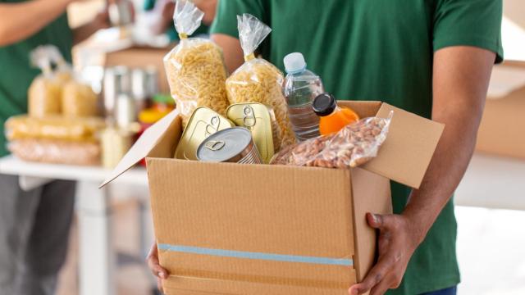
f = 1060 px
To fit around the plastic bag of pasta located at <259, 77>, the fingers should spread 0.3 feet.
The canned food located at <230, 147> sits 4.7 feet from the camera.
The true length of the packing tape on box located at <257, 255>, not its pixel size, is 0.9 feet.
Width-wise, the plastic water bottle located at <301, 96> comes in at 0.2 feet.
